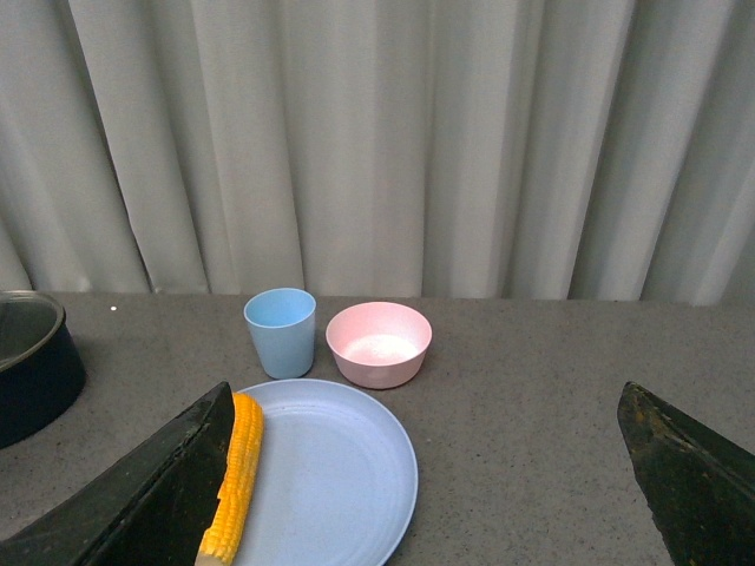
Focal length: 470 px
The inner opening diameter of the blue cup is 7.0cm.
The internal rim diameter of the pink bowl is 11.1cm.
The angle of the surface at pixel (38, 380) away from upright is 4°.
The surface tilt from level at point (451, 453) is 0°.
